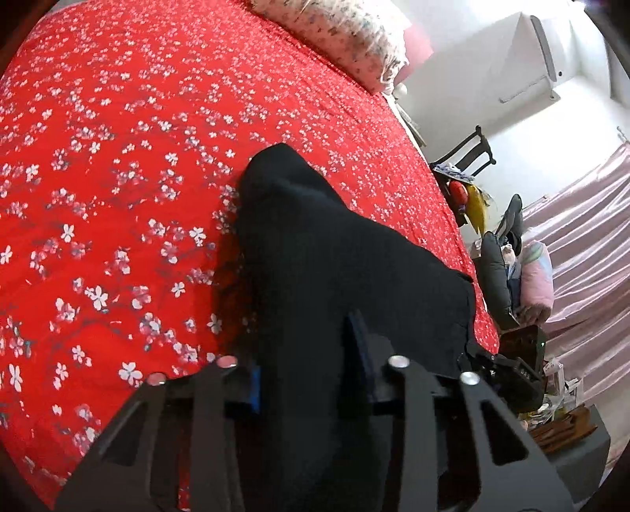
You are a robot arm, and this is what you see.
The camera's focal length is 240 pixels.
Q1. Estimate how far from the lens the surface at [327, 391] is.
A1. 90 millimeters

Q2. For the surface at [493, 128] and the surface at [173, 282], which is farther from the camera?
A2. The surface at [493, 128]

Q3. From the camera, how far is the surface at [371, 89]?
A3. 883 millimeters

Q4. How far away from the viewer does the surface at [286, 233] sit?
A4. 130 millimeters

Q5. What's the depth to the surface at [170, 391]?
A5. 59 millimeters

